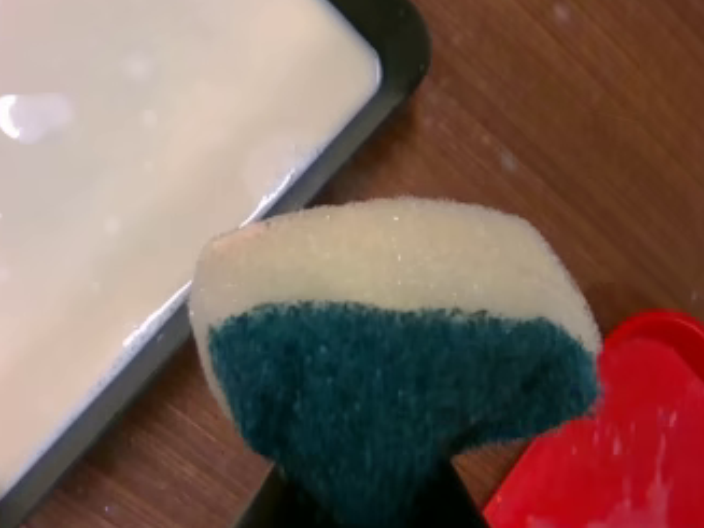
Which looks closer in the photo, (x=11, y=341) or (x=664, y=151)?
(x=11, y=341)

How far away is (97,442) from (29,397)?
0.03 m

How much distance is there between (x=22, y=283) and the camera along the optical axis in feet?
0.88

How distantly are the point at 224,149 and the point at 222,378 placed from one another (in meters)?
0.22

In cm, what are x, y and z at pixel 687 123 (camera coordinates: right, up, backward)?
(18.8, 7.8, -38.2)

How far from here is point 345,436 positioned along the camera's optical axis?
79 mm

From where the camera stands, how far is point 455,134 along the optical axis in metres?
0.34

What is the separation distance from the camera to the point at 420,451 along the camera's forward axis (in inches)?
3.13

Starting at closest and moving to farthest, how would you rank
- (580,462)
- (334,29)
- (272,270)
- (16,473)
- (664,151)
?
(272,270)
(16,473)
(334,29)
(580,462)
(664,151)

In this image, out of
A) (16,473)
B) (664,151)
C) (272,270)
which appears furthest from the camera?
(664,151)

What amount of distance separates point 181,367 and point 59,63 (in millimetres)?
131

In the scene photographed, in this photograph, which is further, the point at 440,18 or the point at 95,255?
the point at 440,18

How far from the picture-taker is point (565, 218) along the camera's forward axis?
13.83 inches

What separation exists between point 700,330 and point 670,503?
0.09m

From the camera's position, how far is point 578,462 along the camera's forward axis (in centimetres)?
34.1

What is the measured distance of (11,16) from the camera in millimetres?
271

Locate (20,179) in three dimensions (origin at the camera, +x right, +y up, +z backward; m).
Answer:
(-0.127, 0.033, -0.269)

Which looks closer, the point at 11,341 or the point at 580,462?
the point at 11,341

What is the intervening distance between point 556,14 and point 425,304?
328 millimetres

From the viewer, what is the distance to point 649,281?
0.36 metres

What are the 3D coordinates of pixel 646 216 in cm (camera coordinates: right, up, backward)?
(15.7, 2.5, -36.8)

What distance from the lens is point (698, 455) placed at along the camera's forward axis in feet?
1.19
